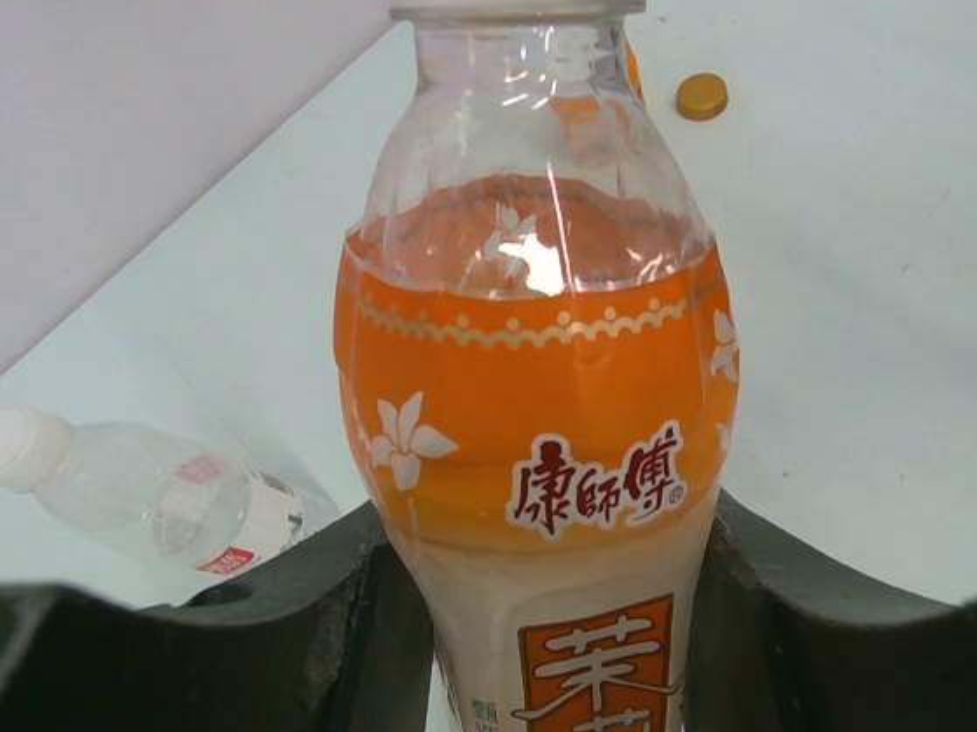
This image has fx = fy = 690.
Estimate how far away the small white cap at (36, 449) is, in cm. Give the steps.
Physical size: about 3.1 cm
Opposite edges: (36, 411), (36, 486)
Apparent size = 486 - 411 = 75 px
Distance = focal length * physical size / apparent size = 690 * 3.1 / 75 = 28.5 cm
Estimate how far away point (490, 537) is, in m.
0.087
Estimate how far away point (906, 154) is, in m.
0.480
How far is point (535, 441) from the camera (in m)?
0.081
